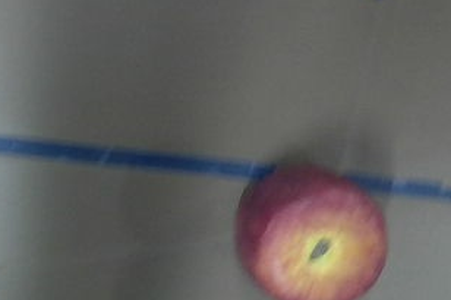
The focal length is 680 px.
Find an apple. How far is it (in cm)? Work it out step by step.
Location: (311, 236)
Opposite edges: (254, 181), (365, 292)
Apparent size = √((365 - 254)² + (292 - 181)²) = 157 px
True size ≈ 9.3 cm
Distance = focal length × true size / apparent size = 680 × 9.3 / 157 = 40.3 cm
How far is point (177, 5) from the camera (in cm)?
40.4
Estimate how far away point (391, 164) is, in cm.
44.1
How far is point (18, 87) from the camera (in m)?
0.42
